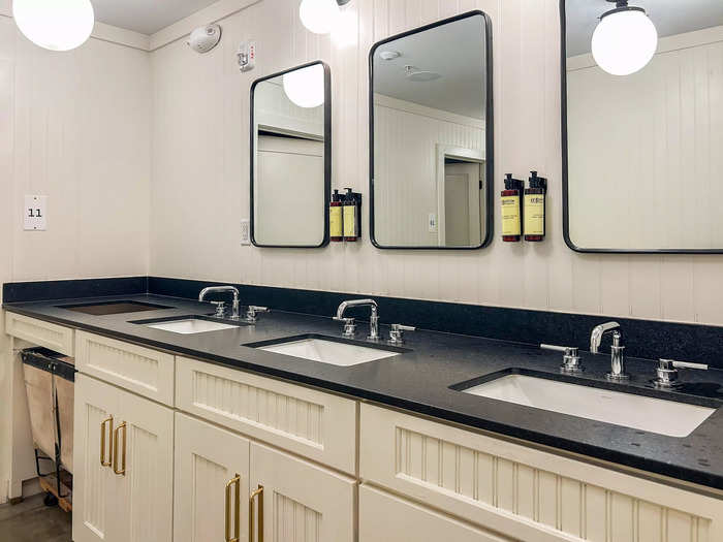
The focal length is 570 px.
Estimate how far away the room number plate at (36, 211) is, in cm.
273.6
